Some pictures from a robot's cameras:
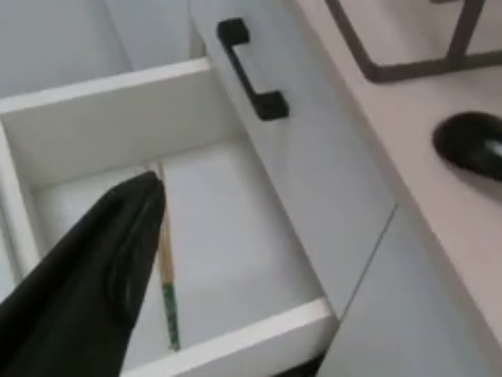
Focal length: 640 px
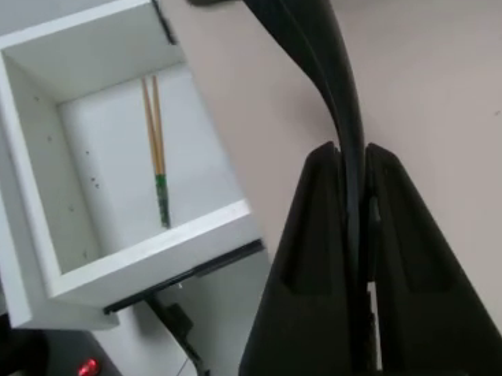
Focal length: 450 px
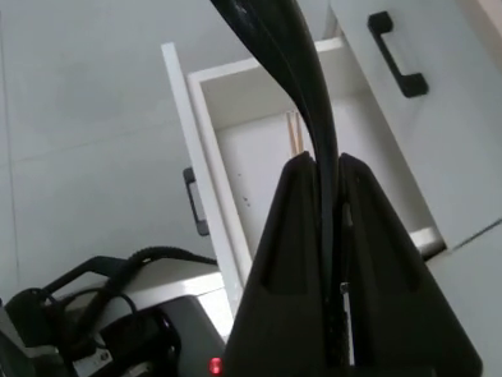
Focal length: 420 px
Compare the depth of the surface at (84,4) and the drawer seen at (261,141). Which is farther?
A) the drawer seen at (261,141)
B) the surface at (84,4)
B
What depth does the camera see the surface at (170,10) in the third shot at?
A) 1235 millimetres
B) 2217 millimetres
A
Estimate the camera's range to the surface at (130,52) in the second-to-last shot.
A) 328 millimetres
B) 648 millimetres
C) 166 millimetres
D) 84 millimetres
B
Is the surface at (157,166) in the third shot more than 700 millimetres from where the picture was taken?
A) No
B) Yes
B
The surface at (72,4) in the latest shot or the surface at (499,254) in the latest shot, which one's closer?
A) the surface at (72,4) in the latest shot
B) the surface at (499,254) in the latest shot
B
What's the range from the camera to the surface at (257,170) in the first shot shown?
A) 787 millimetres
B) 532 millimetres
A
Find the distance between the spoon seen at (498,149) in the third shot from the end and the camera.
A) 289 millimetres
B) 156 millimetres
A
